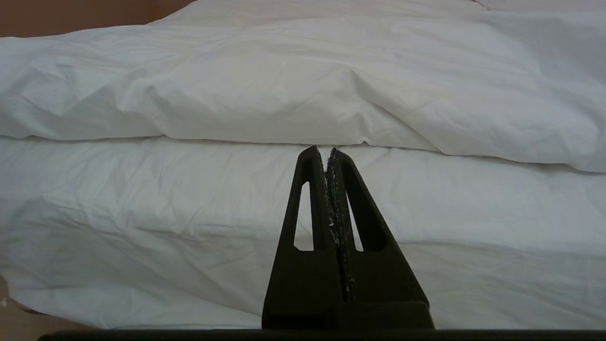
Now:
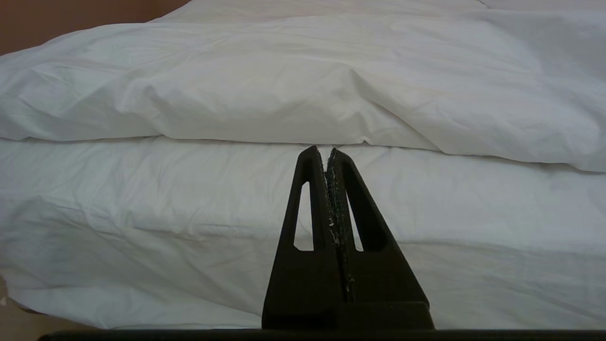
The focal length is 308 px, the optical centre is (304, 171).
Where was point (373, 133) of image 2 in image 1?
[373, 133]
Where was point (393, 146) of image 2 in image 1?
[393, 147]
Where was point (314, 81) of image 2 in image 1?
[314, 82]
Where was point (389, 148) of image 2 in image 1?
[389, 149]
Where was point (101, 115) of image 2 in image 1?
[102, 115]
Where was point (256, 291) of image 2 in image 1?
[257, 291]
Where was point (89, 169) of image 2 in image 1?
[90, 169]
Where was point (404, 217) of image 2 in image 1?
[403, 217]
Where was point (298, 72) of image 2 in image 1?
[299, 73]
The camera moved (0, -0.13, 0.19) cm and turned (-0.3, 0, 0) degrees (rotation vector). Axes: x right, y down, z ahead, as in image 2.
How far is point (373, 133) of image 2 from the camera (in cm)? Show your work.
In image 1: (373, 133)
Lens distortion: small
Without the rotation = (373, 133) rotated by (0.3, 0, 0) degrees = (373, 131)
Shift in y = 131 − 133 = -2 px, too small to triangulate
Depth ≈ 43.1 cm
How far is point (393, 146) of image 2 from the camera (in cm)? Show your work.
In image 1: (393, 147)
Lens distortion: small
Without the rotation = (393, 147) rotated by (0.3, 0, 0) degrees = (393, 145)
Shift in y = 145 − 146 = -1 px, too small to triangulate
Depth ≈ 44.6 cm
